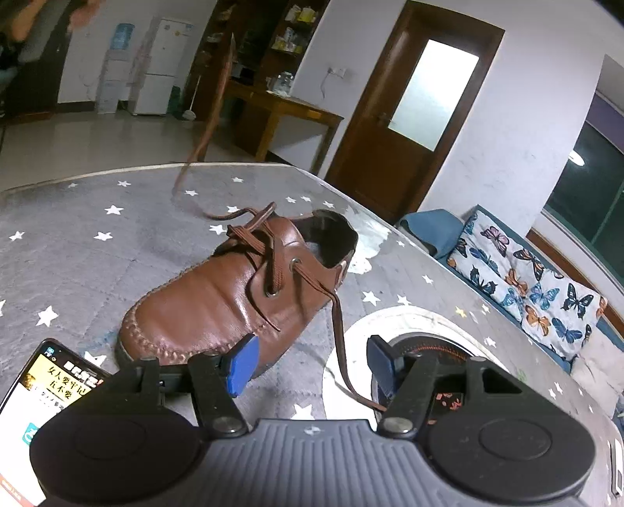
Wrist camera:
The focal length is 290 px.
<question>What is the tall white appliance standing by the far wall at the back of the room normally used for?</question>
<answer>Keeping food cold</answer>
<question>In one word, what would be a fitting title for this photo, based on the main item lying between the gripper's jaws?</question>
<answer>Shoe</answer>
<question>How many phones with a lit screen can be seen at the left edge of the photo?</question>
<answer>Just one</answer>
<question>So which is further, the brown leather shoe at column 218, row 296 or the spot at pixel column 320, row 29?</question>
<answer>the spot at pixel column 320, row 29</answer>
